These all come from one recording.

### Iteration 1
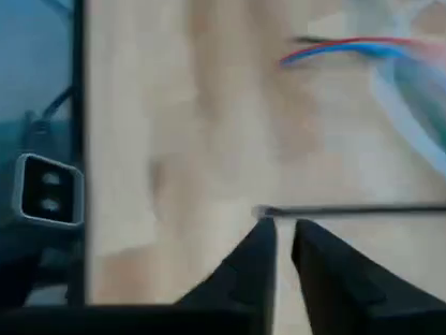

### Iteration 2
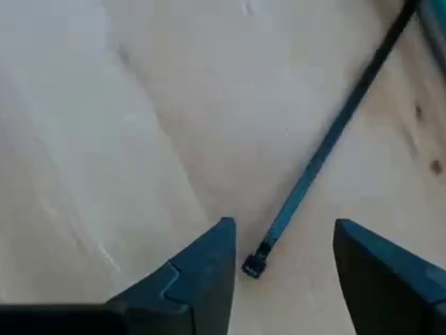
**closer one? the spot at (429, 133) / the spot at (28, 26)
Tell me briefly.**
It looks like the spot at (429, 133) is nearer.

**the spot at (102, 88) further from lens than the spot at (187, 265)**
Yes

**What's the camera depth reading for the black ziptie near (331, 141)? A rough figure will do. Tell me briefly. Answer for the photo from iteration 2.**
Close to 127 mm.

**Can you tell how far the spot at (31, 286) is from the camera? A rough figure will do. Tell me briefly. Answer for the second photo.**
It's roughly 144 mm from the lens.

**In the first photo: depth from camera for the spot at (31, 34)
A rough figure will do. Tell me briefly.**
Roughly 373 mm.

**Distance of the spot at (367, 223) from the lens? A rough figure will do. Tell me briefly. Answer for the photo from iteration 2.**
Around 125 mm.

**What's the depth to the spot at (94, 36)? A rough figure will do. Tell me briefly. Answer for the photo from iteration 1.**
Maybe 325 mm.

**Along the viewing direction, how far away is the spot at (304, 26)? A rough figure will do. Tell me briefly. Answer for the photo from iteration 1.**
About 229 mm from the camera.

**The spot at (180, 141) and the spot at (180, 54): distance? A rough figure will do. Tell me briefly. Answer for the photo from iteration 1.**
Best guess: 75 mm.

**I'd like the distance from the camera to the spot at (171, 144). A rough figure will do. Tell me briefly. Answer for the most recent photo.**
About 136 mm from the camera.

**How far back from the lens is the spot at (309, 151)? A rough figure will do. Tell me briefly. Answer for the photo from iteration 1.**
It's about 199 mm away.

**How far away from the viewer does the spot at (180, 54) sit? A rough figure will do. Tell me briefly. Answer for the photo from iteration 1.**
The camera is 271 mm from the spot at (180, 54).

